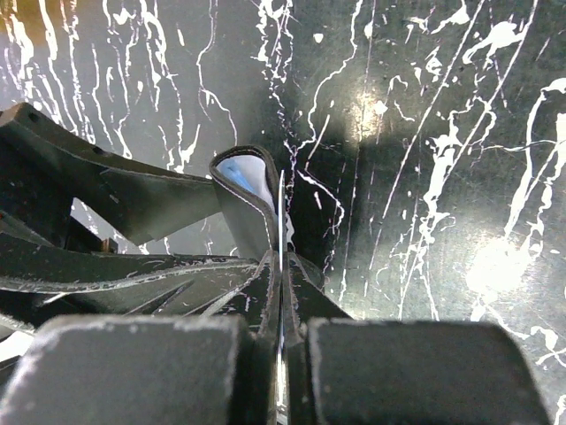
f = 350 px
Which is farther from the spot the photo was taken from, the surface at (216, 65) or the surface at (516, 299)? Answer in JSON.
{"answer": "surface at (216, 65)"}

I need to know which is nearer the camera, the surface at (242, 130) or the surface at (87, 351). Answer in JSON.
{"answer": "surface at (87, 351)"}

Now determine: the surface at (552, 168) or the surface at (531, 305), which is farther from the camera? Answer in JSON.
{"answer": "surface at (531, 305)"}

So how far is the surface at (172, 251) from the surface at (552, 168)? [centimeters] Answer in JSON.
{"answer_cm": 28.1}

